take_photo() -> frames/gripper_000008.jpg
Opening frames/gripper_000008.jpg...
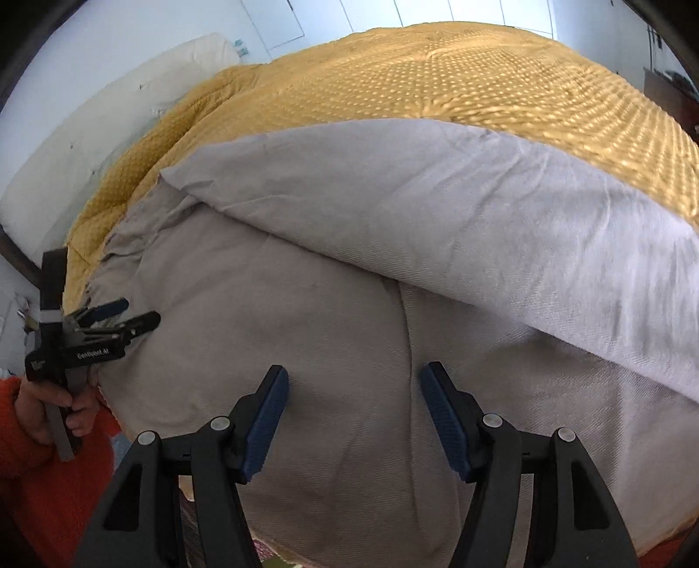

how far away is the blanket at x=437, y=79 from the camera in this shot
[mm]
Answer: 300 mm.
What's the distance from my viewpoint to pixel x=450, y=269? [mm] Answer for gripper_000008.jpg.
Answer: 115 mm.
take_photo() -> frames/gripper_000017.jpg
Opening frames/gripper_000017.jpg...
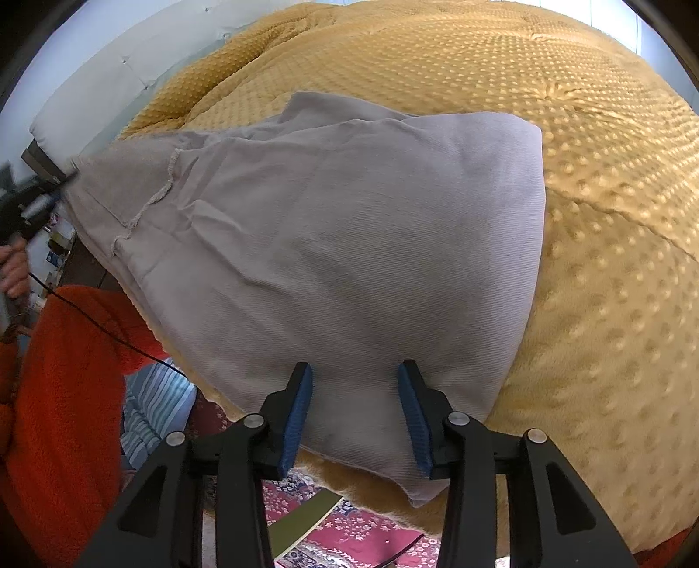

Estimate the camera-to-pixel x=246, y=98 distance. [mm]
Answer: 358 mm.
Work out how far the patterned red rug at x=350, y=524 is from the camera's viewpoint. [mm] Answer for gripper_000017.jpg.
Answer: 491 mm.
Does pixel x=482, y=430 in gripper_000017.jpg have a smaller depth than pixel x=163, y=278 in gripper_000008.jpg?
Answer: Yes.
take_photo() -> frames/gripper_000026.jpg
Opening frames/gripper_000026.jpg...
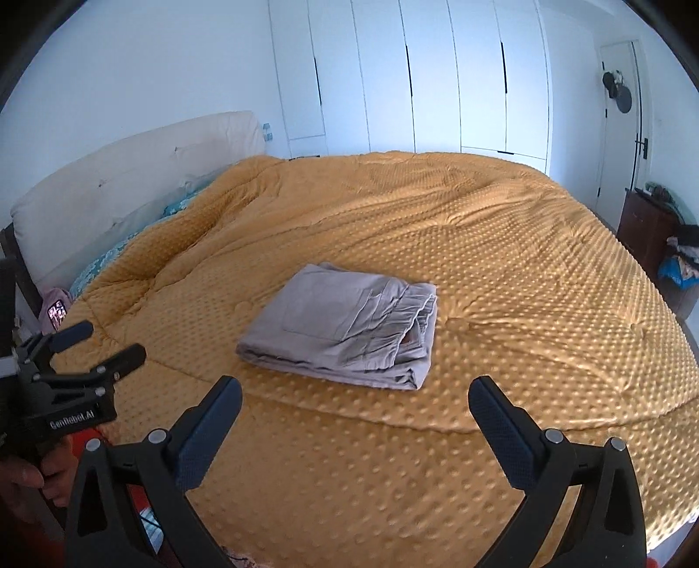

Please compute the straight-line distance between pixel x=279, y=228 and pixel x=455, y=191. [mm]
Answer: 567 mm.
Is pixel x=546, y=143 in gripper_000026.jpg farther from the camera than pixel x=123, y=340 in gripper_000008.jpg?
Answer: Yes.
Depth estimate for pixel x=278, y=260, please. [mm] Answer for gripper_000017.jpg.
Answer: 146 mm.
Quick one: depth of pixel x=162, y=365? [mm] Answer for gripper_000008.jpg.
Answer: 168 mm.
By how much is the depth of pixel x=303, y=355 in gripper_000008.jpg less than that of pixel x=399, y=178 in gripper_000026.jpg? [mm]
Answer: 808 mm.
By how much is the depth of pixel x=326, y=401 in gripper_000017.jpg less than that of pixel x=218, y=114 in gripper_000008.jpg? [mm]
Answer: 424 mm.
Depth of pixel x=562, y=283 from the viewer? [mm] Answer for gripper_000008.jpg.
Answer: 88 mm.
